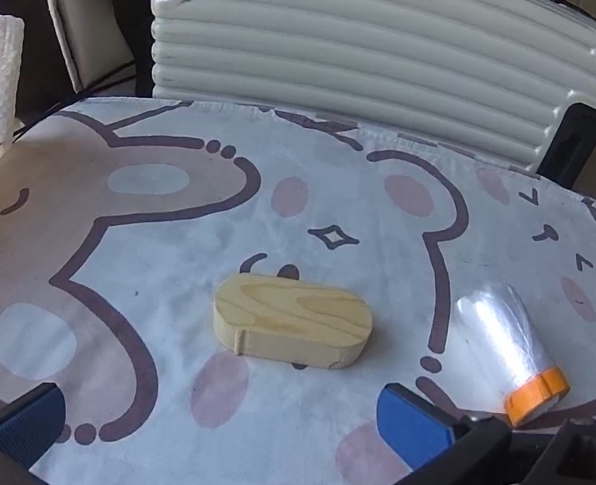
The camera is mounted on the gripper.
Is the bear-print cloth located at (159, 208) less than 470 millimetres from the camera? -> yes
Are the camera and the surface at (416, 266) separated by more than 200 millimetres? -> yes
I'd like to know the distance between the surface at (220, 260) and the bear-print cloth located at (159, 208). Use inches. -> about 2.8 inches
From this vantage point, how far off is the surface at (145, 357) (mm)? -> about 256 millimetres
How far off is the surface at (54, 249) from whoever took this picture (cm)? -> about 30.5 centimetres
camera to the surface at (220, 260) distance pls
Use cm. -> about 31.7 centimetres
